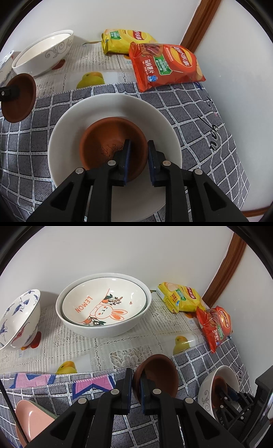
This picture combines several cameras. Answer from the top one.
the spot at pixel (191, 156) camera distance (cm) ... 14.0
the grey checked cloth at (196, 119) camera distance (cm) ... 19.0
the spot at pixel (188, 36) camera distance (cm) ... 32.3
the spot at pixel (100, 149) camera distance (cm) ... 10.7
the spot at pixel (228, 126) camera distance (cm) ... 29.5
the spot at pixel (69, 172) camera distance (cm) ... 6.9
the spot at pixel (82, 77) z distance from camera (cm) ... 17.1
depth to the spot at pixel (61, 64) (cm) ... 18.8
